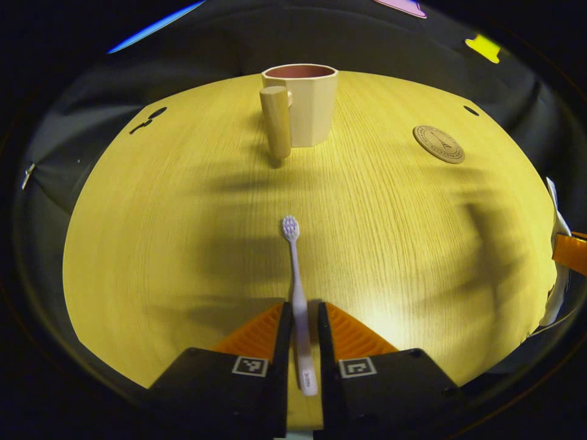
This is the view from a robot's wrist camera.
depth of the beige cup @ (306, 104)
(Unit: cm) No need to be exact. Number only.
15
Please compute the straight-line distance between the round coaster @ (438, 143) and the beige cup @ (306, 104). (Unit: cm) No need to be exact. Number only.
20
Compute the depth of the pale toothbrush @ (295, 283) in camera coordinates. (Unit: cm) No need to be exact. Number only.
14
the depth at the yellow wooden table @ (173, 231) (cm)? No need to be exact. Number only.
17
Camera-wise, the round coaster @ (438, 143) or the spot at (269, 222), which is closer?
spot at (269, 222)
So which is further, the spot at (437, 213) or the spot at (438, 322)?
spot at (437, 213)
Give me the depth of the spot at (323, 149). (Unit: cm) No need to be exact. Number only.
20
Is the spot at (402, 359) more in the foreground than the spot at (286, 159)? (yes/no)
yes
